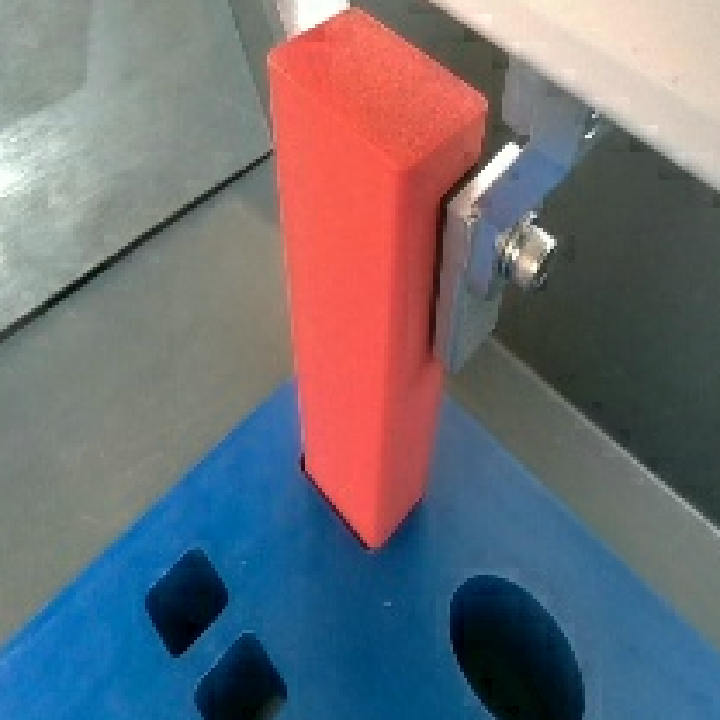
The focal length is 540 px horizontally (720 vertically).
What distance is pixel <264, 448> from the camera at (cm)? It's roughly 21.1 centimetres from the lens.
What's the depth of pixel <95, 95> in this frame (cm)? 35.1 centimetres or so.
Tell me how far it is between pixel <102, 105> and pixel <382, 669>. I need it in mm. About 321 millimetres.
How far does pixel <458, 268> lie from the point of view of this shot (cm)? Roughly 11.3 centimetres.
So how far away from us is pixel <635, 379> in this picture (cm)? 24.3 centimetres or so.
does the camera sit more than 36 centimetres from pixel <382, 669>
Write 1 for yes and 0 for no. 0
